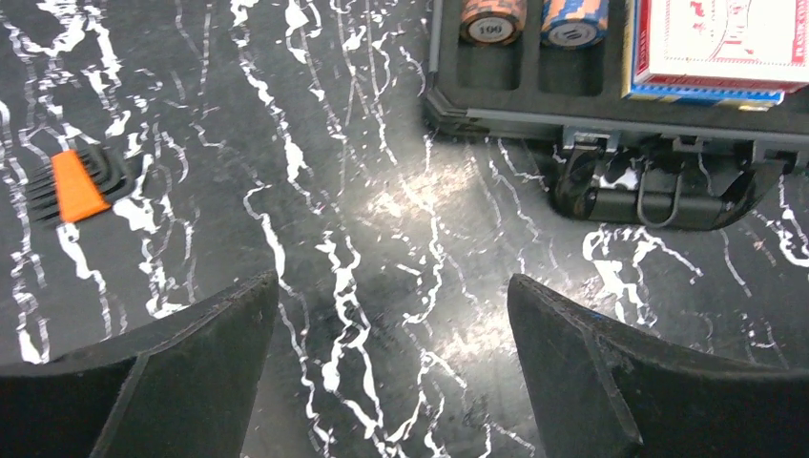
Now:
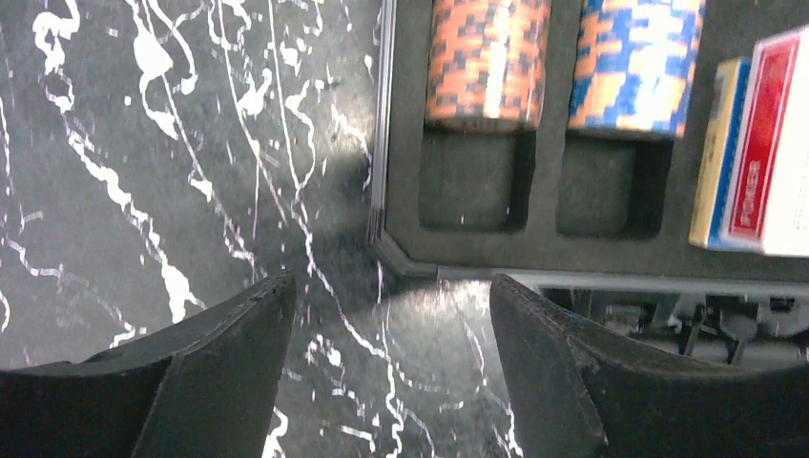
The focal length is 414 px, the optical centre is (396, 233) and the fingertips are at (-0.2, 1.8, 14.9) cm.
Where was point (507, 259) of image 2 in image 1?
[509, 104]
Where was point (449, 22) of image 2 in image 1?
out of view
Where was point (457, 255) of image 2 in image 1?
[479, 101]
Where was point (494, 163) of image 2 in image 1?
[501, 65]
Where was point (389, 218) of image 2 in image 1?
[439, 78]
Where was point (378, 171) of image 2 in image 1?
[434, 50]
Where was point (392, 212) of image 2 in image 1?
[441, 75]
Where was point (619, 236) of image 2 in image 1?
[578, 95]
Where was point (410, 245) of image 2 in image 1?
[451, 94]
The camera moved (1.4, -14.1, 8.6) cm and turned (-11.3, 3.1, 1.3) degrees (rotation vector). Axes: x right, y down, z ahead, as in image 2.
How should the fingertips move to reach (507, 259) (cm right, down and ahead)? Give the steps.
Same point in image 1: (509, 104)
Lens distortion: small
Without the rotation = (509, 104) rotated by (11.3, -3.1, -1.3) degrees = (490, 7)
Disparity in y = 7 − 259 = -252 px
Pixels from centre = 7 − 233 = -226 px
Depth = (focal length × move down − pixels from centre × move ahead) ÷ disparity = (414 × (-14.1) − (-226) × 8.6) ÷ (-252) = (-5837.4 − (-1943.6)) ÷ (-252) = -3893.8 ÷ (-252) = 15.5 cm
Right of the camera = (x − centre x) × depth ÷ focal length = (507 − 396) × 15.5 ÷ 414 = 4.2 cm
Down from the camera = (y − centre y) × depth ÷ focal length = (259 − 233) × 15.5 ÷ 414 = 1.0 cm
Offset = (right, down, depth) − fingertips = (4.2, 1.0, 15.5) − (-0.2, 1.8, 14.9) = (4.4, -0.8, 0.6) cm
Between the fingers? maybe
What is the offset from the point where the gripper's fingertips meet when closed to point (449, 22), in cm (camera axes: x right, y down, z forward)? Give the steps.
Same point in image 1: out of view, so can't triangulate
Estimated depth ≈ 13.0 cm
Right of the camera = (x − centre x) × depth ÷ focal length = (449 − 396) × 13.0 ÷ 414 = 1.7 cm
Down from the camera = (y − centre y) × depth ÷ focal length = (22 − 233) × 13.0 ÷ 414 = -6.6 cm
Offset = (right, down, depth) − fingertips = (1.7, -6.6, 13.0) − (-0.2, 1.8, 14.9) = (1.9, -8.4, -1.9) cm
Between the fingers? no
